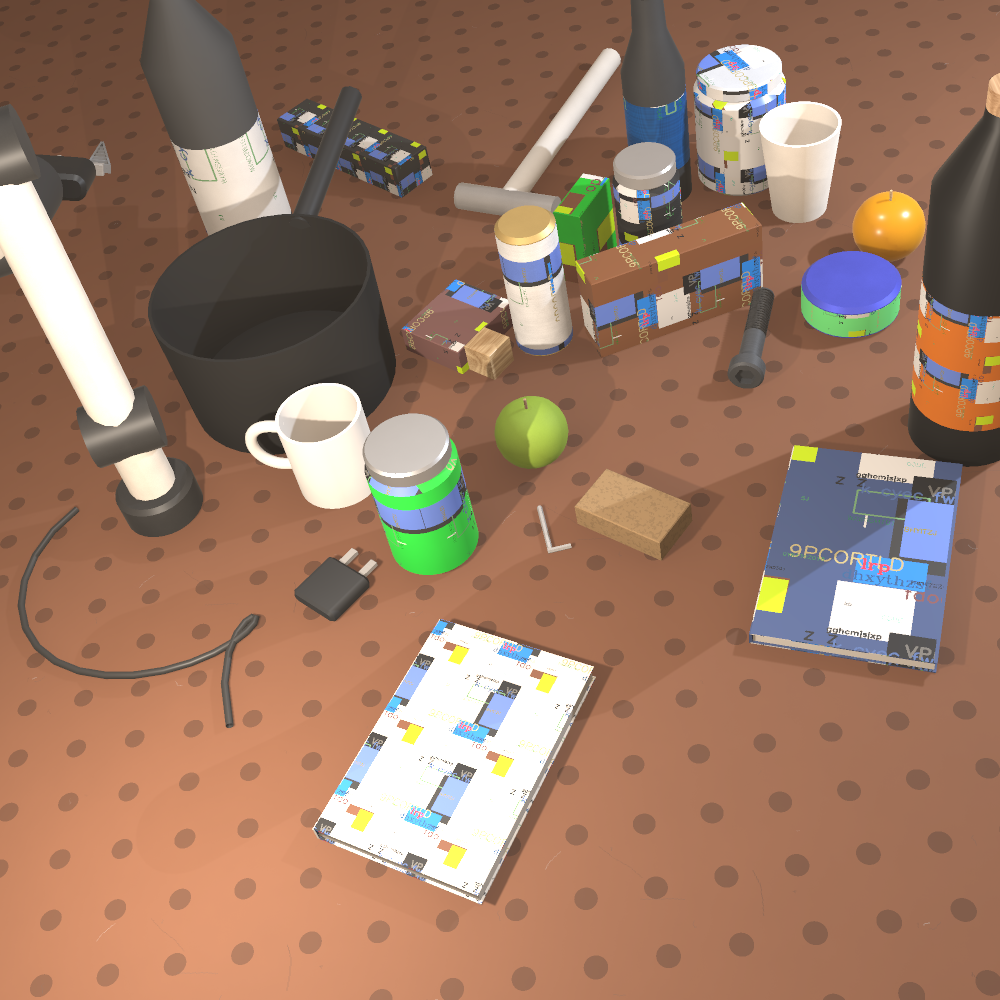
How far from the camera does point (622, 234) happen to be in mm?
1209

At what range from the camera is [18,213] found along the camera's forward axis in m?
0.914

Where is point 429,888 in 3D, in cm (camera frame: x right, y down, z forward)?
(-4.7, 25.7, 87.0)

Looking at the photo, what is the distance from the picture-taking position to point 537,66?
1.535m

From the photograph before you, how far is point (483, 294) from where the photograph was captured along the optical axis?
1.229 metres

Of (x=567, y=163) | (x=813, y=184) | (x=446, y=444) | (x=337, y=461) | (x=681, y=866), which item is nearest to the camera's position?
(x=681, y=866)

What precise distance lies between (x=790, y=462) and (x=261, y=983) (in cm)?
55.5

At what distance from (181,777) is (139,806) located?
3.5 centimetres

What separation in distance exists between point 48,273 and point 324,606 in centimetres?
32.0

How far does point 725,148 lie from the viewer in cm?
126.8

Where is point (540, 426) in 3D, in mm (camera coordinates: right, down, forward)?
(33, -60, 1068)

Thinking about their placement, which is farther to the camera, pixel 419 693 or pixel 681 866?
pixel 419 693

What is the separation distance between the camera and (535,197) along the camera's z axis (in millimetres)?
1319

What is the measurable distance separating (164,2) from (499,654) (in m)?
0.652

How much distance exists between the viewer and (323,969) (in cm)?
84.5

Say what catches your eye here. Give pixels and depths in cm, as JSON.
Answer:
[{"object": "cup", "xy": [800, 165], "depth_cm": 121.0}, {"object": "hex key", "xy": [547, 536], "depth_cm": 105.1}]

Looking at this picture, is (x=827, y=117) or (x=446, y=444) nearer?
(x=446, y=444)

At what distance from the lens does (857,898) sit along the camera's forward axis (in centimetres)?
82.0
